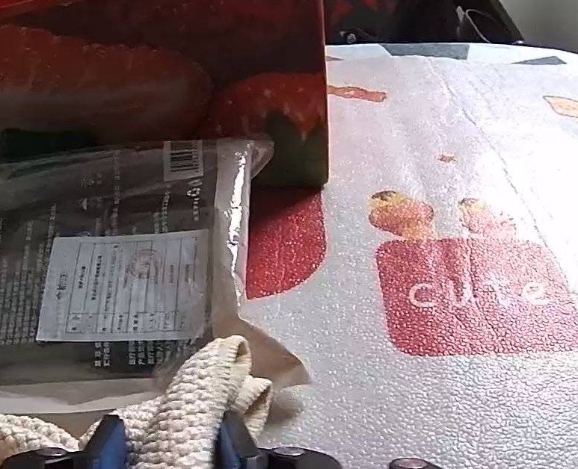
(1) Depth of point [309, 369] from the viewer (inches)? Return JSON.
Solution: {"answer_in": 8.5}
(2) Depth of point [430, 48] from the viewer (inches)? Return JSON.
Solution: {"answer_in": 22.6}
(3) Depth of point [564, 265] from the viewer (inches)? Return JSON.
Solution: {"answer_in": 10.4}
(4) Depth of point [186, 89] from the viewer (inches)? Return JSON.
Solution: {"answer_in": 11.3}
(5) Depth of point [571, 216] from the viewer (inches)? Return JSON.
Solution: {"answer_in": 11.8}
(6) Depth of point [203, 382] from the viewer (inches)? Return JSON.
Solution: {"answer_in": 5.4}
